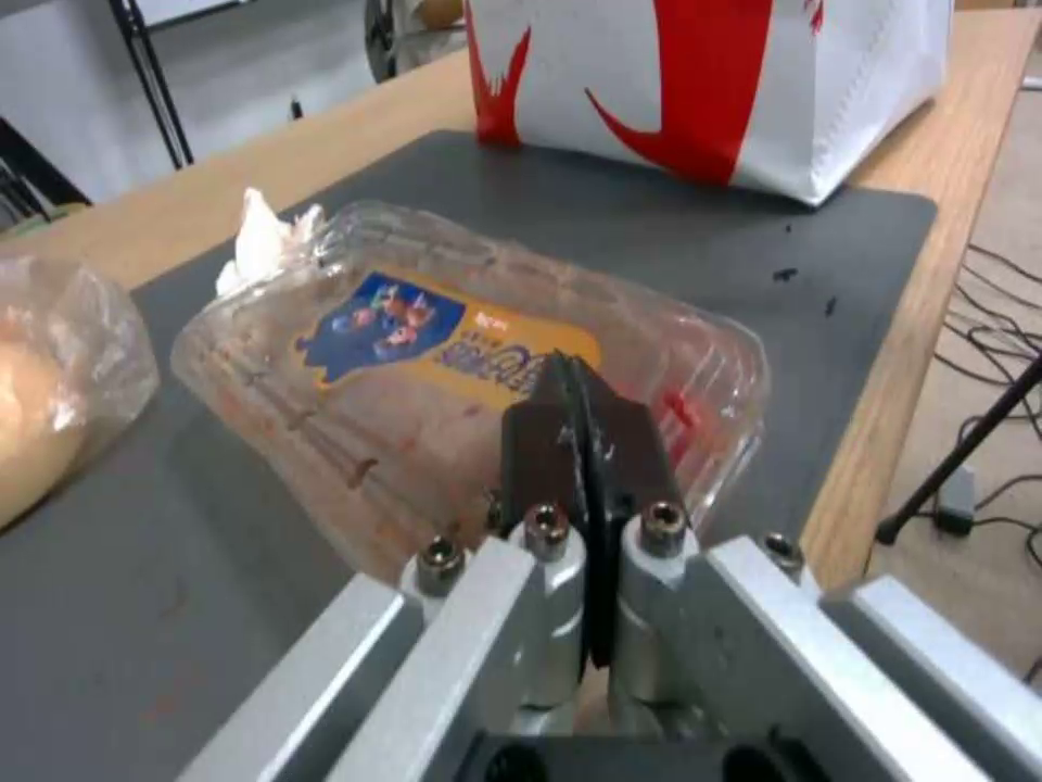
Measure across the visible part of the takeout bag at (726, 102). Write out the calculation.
Physical span ≈ 29.7 cm
Edges: (475, 102), (922, 102)
Apparent span = 922 − 475 = 447 px
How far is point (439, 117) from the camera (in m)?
0.528
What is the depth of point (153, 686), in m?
0.148
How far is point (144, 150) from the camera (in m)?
2.400
